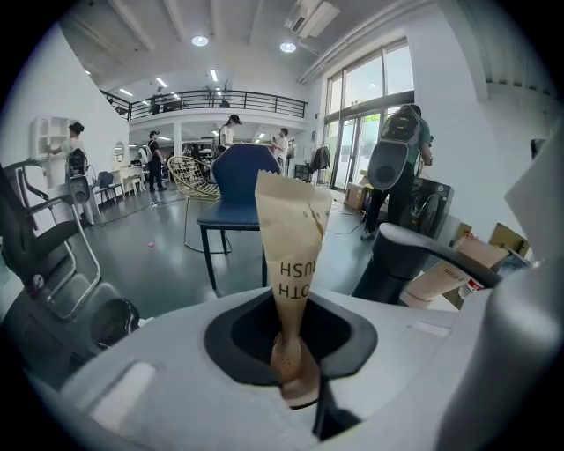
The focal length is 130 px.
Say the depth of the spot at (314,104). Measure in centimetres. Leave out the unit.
429.2
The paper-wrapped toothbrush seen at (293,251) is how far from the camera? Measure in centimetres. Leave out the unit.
7.0
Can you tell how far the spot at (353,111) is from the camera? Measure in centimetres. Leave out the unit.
295.8
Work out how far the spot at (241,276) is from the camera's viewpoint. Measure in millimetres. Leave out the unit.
831
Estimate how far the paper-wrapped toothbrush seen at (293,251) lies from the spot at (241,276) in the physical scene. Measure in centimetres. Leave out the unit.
88.7
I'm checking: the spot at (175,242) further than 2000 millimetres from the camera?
No.
